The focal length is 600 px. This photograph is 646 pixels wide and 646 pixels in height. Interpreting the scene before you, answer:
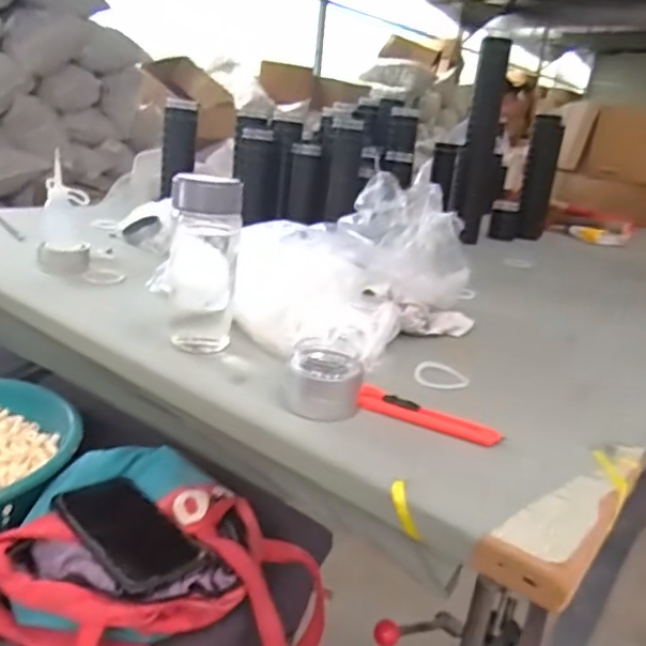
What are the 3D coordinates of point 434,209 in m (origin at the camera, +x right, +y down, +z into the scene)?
(0.163, -0.166, 0.874)

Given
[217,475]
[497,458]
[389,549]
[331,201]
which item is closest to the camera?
[497,458]

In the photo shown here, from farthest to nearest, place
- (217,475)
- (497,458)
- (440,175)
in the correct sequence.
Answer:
(440,175) > (217,475) > (497,458)

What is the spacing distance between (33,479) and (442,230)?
0.594 meters

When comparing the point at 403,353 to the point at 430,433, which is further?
the point at 403,353

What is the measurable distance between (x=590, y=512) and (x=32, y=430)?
60.6 centimetres

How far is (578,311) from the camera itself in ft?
3.041

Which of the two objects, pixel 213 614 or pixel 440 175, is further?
pixel 440 175

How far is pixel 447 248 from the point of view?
84.9 centimetres

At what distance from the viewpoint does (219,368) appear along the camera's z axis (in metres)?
0.605

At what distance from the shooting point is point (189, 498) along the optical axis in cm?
57.7

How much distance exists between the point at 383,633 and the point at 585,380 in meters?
0.432

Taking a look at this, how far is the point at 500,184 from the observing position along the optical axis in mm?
1958

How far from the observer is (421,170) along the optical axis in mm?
2097

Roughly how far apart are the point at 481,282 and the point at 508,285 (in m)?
0.050

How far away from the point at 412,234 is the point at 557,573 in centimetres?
57.0

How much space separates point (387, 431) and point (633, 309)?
634 mm

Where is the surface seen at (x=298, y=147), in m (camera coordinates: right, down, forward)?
(-0.049, -0.360, 1.228)

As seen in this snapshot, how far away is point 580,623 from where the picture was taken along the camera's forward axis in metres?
1.112

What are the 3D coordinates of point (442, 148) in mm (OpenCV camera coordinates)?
(342, -501, 1719)

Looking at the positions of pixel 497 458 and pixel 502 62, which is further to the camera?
pixel 502 62

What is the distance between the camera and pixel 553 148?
1.543 m

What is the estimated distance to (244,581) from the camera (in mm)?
539
